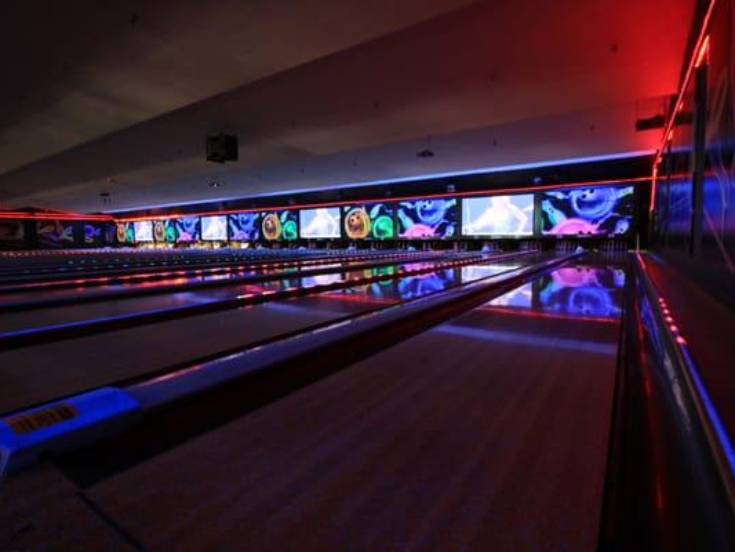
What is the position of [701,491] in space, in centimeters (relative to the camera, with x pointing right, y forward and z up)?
(50, 61, -32)

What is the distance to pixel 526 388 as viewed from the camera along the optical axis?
102 cm

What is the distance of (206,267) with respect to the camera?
5.58 metres

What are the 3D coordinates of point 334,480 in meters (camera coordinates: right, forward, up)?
(-0.05, 0.62, -0.31)

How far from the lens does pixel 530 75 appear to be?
4082 millimetres

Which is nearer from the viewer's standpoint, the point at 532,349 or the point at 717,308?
the point at 532,349

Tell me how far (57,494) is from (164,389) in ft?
1.19

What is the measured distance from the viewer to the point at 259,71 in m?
3.84

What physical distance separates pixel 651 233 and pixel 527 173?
272 centimetres

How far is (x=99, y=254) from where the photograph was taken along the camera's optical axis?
34.2 feet

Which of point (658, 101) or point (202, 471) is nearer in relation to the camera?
point (202, 471)

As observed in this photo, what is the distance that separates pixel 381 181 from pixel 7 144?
7.55 m

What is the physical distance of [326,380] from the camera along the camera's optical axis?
43.8 inches

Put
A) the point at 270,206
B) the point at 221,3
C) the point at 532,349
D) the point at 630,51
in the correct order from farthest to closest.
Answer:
the point at 270,206
the point at 630,51
the point at 221,3
the point at 532,349

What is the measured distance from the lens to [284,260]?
22.3 feet

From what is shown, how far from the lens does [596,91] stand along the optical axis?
4.44 metres

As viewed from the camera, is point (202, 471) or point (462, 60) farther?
point (462, 60)

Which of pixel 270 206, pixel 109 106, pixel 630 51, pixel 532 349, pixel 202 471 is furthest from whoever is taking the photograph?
pixel 270 206

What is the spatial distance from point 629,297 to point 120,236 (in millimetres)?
21515

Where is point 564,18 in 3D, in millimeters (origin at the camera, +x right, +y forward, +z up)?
(1489, 3116, 1937)

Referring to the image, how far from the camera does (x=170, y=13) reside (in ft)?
10.0

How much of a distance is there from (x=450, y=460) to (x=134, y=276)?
439cm

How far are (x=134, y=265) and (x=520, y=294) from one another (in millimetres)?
5393
